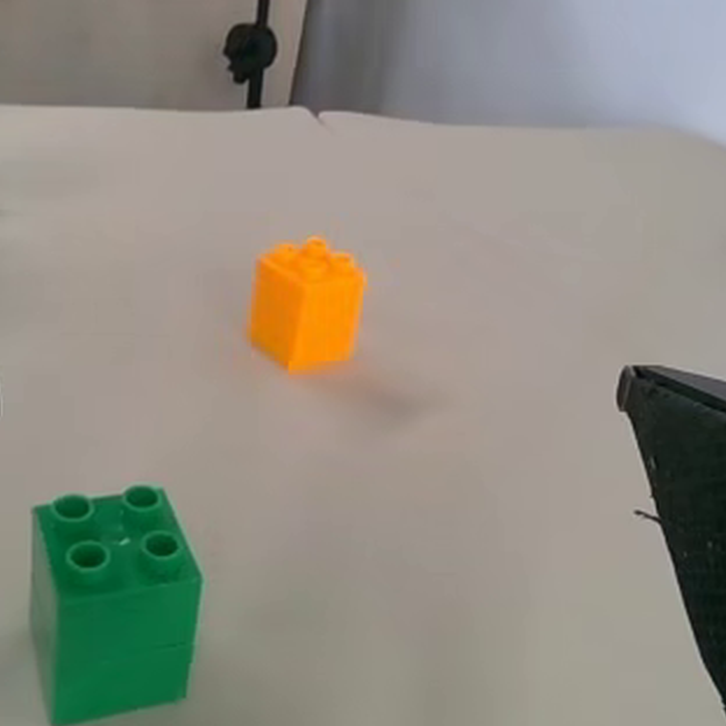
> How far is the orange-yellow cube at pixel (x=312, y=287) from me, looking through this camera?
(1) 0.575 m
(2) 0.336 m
(2) 0.336 m
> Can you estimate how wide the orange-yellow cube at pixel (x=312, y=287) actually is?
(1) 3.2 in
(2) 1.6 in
(2) 1.6 in
